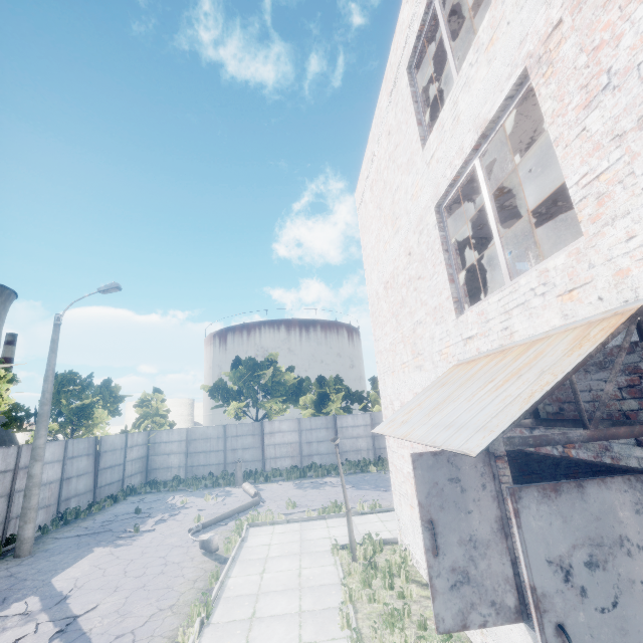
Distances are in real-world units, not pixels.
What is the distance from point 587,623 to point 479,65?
19.9ft

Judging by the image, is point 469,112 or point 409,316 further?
point 409,316

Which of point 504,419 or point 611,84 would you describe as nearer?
point 504,419

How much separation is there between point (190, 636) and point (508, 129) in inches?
412

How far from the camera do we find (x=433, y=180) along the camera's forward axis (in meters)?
6.05

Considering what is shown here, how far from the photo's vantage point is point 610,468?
1052 centimetres

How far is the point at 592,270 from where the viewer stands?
9.71 ft

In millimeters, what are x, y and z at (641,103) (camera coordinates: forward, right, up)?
(2291, 2280, 1550)

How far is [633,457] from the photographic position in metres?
2.69

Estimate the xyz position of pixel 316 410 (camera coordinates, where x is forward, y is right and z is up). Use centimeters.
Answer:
(3023, -43, -836)

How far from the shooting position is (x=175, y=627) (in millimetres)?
6691

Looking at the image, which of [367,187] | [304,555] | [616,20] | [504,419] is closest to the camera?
[504,419]

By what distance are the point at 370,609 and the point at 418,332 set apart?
5946mm

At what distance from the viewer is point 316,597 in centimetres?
736

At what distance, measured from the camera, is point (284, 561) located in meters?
9.32

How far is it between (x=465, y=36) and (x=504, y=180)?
3508 millimetres

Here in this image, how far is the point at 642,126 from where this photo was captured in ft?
7.52

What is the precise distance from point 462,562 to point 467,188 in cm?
611

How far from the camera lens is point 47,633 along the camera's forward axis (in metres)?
6.69

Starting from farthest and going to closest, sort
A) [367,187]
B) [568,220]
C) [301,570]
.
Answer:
[367,187], [301,570], [568,220]

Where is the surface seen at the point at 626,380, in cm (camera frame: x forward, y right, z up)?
(271, 257, -50)

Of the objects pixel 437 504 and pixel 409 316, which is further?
pixel 409 316

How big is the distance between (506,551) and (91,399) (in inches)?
1023
